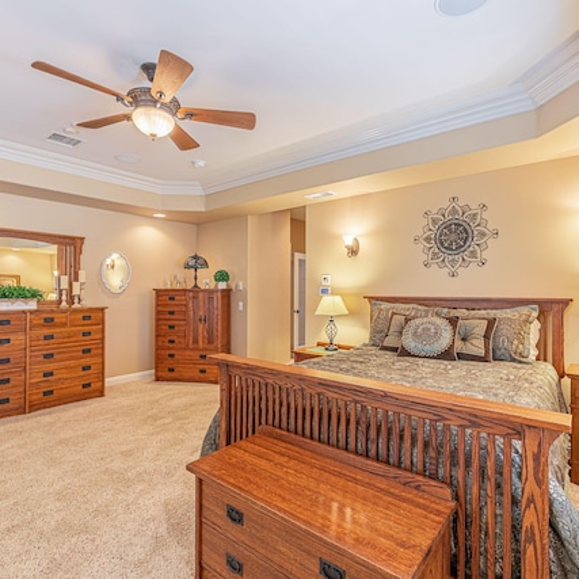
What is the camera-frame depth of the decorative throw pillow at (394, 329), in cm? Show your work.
Opposite edges: (401, 313), (389, 350)
True span across the line of sight ≈ 37.3 cm
Apparent span = sqrt((401 - 389)^2 + (350 - 313)^2) = 39 px
Focal length ≈ 360 px
Depth = focal length * true span / apparent span = 360 * 37.3 / 39 = 344.3 cm
